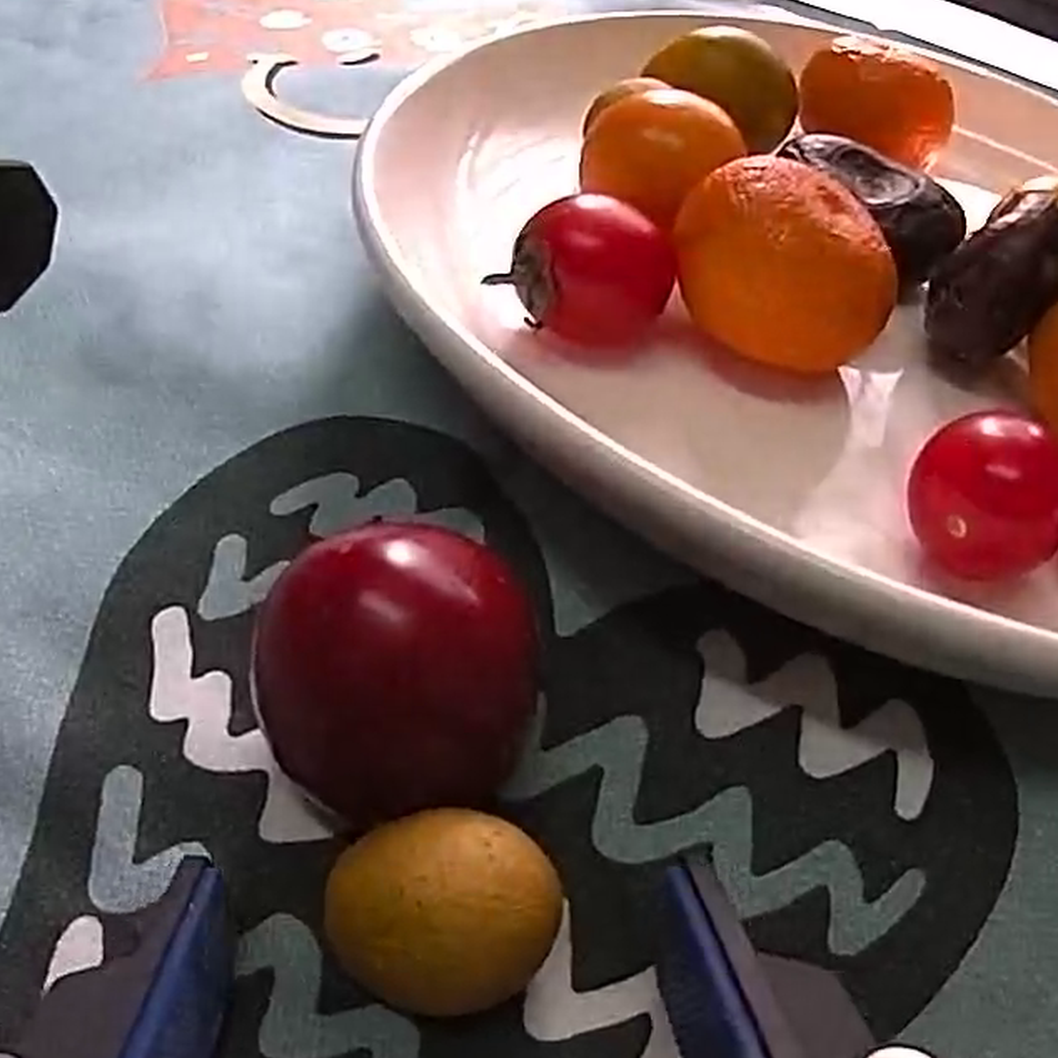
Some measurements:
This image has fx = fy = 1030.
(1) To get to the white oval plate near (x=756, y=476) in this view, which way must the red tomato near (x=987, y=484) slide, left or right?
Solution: left
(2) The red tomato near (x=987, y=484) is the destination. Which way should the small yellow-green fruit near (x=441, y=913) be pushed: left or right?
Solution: right
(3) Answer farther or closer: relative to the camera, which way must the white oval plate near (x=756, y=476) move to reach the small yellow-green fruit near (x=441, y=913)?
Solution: closer
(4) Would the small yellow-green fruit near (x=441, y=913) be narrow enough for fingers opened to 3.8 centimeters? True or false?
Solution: true
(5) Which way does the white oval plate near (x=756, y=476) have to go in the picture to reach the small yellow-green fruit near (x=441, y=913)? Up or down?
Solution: down
